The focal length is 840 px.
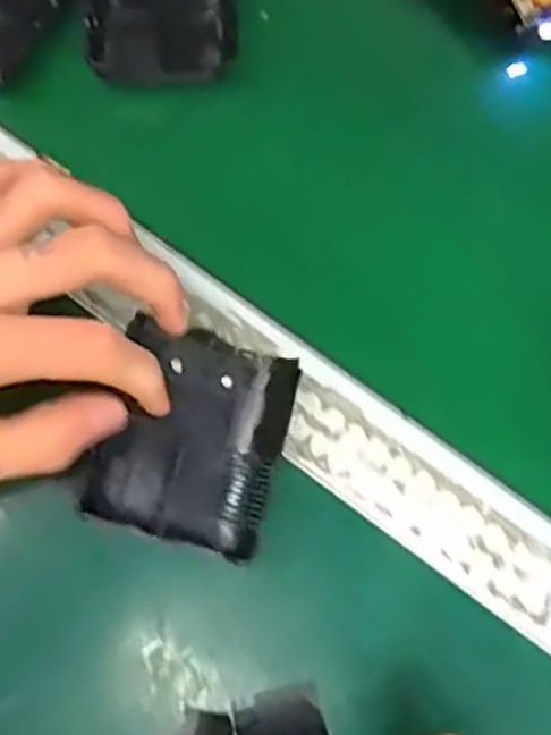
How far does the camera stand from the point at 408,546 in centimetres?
35.6

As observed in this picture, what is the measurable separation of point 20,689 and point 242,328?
16.1cm

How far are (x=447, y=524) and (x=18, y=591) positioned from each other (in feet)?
0.560

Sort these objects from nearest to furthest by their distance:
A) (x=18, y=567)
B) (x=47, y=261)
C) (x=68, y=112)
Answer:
(x=47, y=261)
(x=18, y=567)
(x=68, y=112)

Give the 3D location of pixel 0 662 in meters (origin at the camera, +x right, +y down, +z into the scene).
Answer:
(-0.105, 0.110, 0.334)

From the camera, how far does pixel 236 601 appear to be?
0.357 meters

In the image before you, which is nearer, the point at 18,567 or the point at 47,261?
the point at 47,261

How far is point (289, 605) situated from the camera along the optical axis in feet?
1.174

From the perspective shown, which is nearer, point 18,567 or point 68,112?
point 18,567

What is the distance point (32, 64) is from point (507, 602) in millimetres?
296

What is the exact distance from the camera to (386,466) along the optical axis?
0.360 metres

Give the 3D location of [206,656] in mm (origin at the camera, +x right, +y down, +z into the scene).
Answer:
(-29, 110, 352)

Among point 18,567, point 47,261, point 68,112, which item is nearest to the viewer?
point 47,261

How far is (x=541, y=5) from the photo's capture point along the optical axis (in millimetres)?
385

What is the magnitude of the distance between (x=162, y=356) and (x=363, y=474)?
0.094m

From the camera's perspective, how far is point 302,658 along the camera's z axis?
1.164 feet

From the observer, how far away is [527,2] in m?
0.387

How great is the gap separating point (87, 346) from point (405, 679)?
0.596ft

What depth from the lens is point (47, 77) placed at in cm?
35.9

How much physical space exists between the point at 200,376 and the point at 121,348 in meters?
0.061

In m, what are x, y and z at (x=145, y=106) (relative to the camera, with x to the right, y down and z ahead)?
(-0.063, -0.128, 0.396)

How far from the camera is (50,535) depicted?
34.6 centimetres
